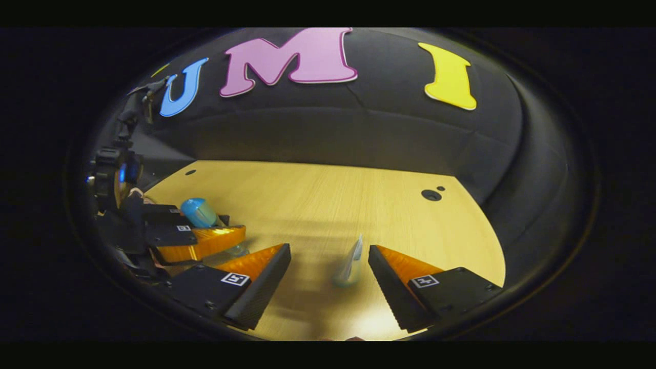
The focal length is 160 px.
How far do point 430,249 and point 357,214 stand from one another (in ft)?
0.514

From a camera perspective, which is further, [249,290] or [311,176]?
[311,176]

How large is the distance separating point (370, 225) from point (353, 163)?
10.79 inches

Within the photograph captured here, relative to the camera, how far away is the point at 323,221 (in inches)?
10.64

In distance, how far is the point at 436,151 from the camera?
1.211 feet

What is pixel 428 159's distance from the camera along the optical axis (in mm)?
404

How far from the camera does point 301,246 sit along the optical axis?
8.83 inches

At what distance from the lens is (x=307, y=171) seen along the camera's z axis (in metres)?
0.430

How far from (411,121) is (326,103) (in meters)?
0.231

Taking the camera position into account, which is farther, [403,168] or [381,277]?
[403,168]

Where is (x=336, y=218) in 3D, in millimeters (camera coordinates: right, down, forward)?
(14, 43, 277)

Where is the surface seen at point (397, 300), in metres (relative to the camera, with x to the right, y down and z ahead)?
(0.045, 0.077, 0.068)

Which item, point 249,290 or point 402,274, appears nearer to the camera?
point 249,290

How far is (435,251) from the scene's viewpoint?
0.196 m

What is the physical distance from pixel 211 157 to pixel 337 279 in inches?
28.27

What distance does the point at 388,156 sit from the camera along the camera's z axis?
1.406ft

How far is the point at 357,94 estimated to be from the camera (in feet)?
0.945
